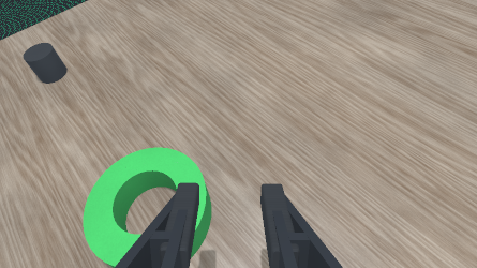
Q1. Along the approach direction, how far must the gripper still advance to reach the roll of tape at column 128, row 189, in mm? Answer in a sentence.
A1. Moving straight along its axis, the tool tip reaches the level of the roll of tape after 51 mm.

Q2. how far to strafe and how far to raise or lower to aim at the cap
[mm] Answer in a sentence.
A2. Lining up the fingers on the cap means moving them 138 mm to the left and 18 mm up.

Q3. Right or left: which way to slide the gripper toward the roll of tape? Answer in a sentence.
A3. With the gripper as reference, the roll of tape sits to the left.

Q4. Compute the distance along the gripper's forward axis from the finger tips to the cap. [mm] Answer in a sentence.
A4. Along where the gripper points, the separation between its tips and the cap is 137 mm.

